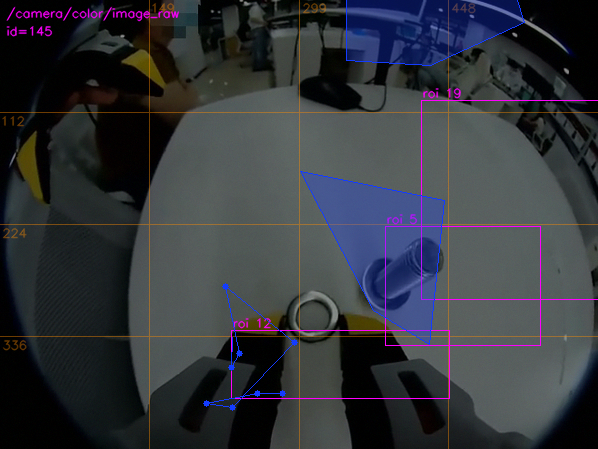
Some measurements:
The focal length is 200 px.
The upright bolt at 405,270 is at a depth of 3 inches.
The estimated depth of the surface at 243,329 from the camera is 3 inches.
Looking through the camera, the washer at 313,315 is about 5 inches away.
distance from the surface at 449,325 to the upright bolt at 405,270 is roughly 4 inches
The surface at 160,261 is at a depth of 6 inches.
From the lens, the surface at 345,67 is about 65 inches away.
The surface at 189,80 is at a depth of 106 inches.
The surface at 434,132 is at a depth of 9 inches.
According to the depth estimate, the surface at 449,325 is 4 inches from the camera.
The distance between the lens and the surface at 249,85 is 84 inches.
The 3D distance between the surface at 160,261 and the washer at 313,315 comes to 6 inches.
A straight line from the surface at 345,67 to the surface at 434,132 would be 85 inches long.
